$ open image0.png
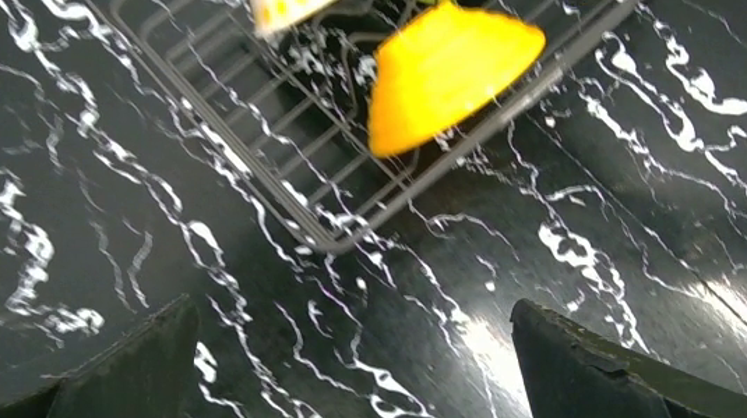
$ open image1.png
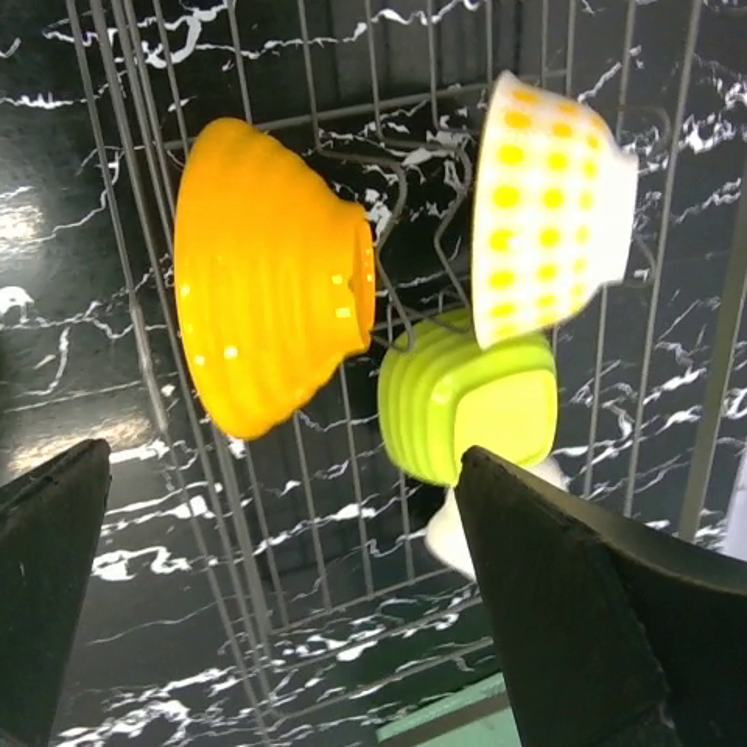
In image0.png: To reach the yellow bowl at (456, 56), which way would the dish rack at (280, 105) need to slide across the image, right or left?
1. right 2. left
1
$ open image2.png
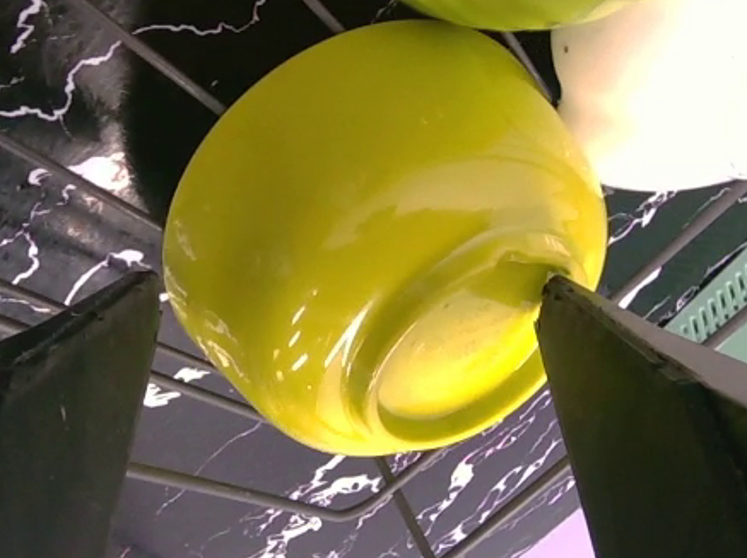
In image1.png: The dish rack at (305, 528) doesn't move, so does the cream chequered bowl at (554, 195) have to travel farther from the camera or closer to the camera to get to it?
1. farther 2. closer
1
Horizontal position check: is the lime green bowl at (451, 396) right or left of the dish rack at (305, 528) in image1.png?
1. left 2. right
2
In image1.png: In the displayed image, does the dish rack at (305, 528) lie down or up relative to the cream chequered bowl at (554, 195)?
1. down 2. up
1
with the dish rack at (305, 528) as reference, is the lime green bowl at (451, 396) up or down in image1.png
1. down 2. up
2
